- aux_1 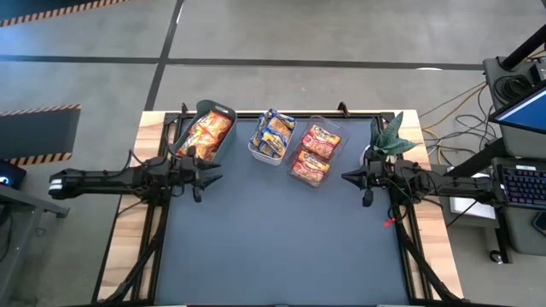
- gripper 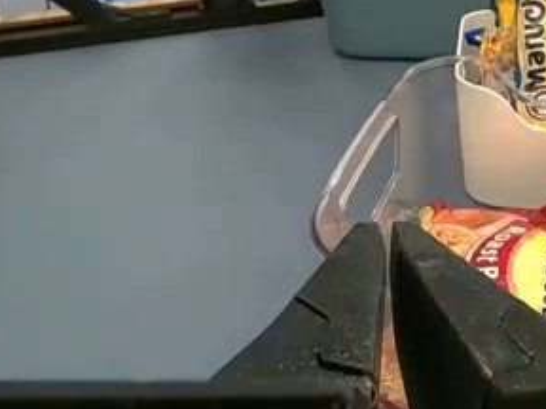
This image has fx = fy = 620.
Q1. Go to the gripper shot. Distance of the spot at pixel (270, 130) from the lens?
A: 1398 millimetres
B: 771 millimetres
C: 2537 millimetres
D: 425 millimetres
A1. D: 425 millimetres

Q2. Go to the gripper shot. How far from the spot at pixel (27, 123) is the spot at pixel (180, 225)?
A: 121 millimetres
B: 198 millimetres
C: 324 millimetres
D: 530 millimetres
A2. B: 198 millimetres

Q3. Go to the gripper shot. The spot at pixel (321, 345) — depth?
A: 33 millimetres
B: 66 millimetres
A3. B: 66 millimetres

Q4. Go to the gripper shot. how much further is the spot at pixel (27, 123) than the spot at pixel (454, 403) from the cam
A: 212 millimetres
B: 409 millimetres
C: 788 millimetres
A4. B: 409 millimetres

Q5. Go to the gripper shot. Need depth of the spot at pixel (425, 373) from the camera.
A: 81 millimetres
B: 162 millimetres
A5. A: 81 millimetres

